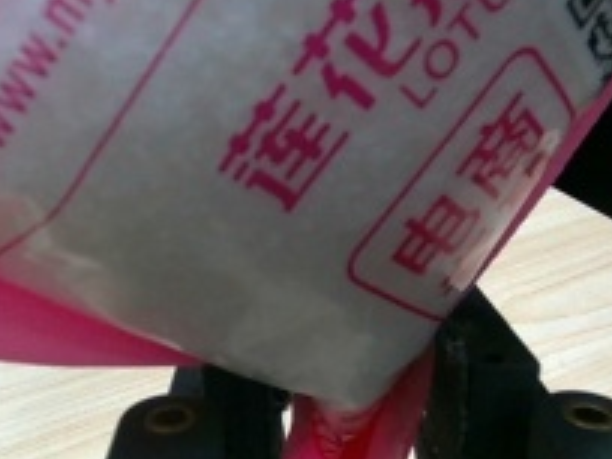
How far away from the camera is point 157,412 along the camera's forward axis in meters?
0.072

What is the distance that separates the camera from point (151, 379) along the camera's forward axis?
0.192 metres

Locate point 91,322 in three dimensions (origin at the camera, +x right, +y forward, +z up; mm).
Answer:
(-24, 72, -10)

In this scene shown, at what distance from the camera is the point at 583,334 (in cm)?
24.4

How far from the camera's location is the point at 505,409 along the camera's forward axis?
0.077 meters

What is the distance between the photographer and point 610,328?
0.250 metres

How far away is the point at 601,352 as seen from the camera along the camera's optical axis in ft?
0.773

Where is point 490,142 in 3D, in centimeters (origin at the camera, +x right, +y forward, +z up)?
(1.8, 6.5, 0.8)

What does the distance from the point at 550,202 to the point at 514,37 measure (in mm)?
295

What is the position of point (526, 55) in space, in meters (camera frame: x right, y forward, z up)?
(0.020, 0.062, 0.016)

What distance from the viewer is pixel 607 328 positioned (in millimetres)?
249

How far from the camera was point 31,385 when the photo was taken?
183 millimetres

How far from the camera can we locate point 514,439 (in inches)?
3.03
